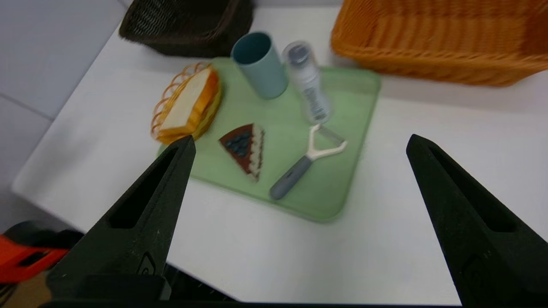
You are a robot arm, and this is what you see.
distance camera the teal cup at pixel (254, 66)
No need to be exact.
Answer: It's about 0.43 m away.
What's the actual width across the teal cup at pixel (254, 66)? No need to be exact.
Answer: Something like 0.06 m.
How long is the teal cup at pixel (254, 66) at its longest point? No need to be exact.
Answer: Looks like 0.12 m.
